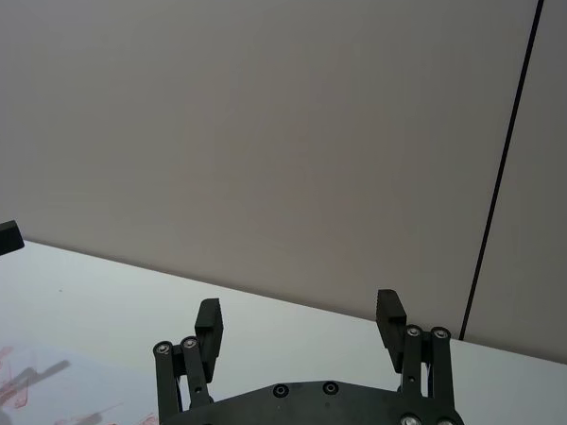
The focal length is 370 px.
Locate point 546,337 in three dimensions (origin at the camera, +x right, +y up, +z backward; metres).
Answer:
(0.312, -0.149, -0.429)

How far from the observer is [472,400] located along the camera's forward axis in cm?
36.9

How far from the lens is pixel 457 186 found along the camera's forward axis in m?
0.412

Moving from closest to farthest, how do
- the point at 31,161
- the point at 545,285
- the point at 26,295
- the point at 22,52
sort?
the point at 545,285
the point at 26,295
the point at 22,52
the point at 31,161

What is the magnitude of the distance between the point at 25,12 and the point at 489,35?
0.585 meters

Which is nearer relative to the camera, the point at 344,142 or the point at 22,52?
the point at 344,142

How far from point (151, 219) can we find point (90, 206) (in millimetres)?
109

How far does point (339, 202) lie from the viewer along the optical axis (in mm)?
457

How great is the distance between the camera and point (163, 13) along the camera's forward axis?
457mm

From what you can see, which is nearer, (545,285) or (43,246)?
(545,285)

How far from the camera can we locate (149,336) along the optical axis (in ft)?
1.402

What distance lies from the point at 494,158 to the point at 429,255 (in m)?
0.132

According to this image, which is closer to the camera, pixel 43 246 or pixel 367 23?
pixel 367 23

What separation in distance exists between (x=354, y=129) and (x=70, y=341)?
15.67 inches

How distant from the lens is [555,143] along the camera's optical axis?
373mm

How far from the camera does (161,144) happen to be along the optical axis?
0.508 metres

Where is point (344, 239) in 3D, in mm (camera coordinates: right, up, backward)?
(77, -34, -469)

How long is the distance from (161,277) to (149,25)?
33.6cm

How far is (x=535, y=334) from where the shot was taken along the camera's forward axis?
0.432 meters

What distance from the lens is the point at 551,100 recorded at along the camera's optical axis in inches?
14.34

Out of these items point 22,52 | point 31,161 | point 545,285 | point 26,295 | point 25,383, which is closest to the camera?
point 25,383

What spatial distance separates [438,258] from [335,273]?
0.422 feet

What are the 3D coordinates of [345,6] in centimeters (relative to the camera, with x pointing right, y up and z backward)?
(6.7, 22.3, -39.4)
